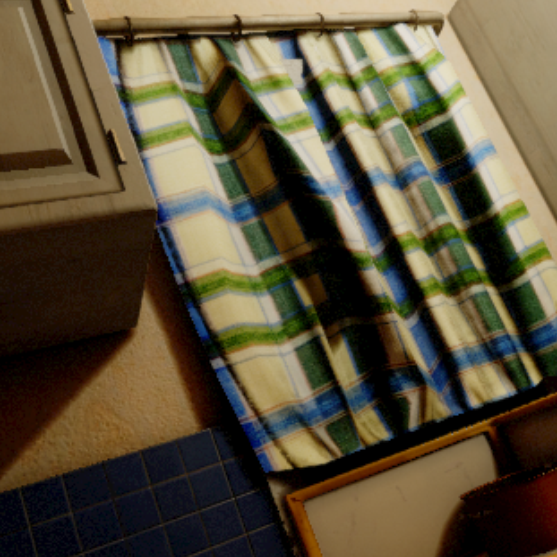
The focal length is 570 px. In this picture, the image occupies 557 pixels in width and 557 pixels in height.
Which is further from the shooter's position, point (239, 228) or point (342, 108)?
point (342, 108)

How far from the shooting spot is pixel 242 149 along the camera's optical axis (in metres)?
1.66

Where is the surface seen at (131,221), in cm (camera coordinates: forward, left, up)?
(95, 24, 9)

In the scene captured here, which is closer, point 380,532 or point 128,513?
point 128,513

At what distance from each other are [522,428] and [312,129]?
0.97 m

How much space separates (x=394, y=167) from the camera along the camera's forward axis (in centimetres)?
179

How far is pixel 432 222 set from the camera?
1.70m

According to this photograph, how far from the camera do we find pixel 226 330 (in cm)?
134

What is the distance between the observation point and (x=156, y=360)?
1.34 meters

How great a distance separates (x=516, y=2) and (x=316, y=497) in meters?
1.72

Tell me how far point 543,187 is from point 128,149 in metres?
1.54

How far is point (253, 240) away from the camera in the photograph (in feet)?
5.08

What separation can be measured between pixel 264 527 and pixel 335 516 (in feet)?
0.54

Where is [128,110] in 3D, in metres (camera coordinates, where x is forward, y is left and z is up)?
(1.56, 0.39, 0.42)

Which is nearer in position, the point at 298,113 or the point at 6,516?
the point at 6,516

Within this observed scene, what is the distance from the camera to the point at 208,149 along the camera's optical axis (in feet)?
5.38

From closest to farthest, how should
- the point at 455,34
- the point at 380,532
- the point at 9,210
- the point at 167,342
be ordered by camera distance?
the point at 9,210 → the point at 380,532 → the point at 167,342 → the point at 455,34

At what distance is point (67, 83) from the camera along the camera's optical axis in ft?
3.34

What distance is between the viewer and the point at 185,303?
1.36 m

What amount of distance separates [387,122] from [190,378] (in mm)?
1003

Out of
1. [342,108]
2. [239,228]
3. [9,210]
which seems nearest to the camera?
[9,210]

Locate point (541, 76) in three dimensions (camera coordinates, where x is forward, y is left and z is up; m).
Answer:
(1.97, -0.84, 0.63)

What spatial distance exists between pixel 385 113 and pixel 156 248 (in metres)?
0.83
